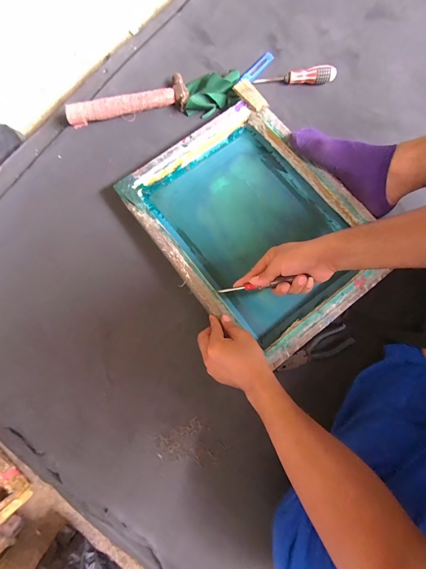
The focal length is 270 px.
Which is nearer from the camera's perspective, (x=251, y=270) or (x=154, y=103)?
(x=251, y=270)

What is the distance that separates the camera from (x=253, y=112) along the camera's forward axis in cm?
57.3

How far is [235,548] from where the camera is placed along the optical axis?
1.419 feet

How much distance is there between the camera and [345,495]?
29.9cm

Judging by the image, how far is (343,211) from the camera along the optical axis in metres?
0.54

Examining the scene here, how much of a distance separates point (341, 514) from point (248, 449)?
19.8 cm

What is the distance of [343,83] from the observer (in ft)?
2.02

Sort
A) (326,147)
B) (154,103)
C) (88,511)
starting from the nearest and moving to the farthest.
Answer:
(88,511) < (326,147) < (154,103)

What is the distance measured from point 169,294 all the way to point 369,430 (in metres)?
0.41

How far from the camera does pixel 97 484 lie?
0.44m

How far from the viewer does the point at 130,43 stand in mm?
653

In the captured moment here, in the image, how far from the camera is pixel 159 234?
521mm

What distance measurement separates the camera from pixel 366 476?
318 mm

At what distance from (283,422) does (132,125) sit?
2.112 feet

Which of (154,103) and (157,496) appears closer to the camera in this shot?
(157,496)

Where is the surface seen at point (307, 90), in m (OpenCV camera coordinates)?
(0.214, -0.439, 0.618)

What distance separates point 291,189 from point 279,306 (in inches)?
9.81

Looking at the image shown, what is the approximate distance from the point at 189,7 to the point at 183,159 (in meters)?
0.42

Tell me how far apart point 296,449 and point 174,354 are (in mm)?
258

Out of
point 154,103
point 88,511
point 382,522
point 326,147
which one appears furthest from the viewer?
point 154,103

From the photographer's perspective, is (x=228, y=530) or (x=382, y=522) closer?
(x=382, y=522)

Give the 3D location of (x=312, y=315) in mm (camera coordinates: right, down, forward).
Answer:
(177, 56, 489)

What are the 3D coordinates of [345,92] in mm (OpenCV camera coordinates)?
(300, -434, 619)
